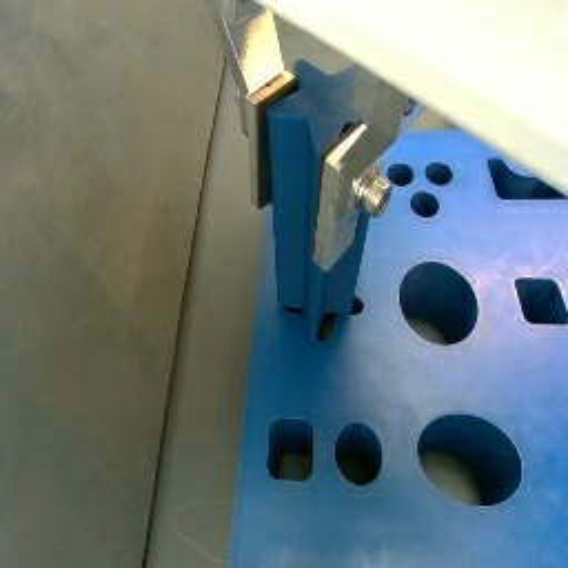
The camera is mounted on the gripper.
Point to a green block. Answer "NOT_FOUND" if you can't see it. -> NOT_FOUND
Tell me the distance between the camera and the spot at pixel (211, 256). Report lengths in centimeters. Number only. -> 30.0
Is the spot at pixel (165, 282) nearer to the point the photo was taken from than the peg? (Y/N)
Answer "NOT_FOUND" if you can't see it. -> N.
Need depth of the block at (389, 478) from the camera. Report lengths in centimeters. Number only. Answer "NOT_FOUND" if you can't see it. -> 16.4
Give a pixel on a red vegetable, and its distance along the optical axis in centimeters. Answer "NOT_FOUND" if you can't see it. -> NOT_FOUND
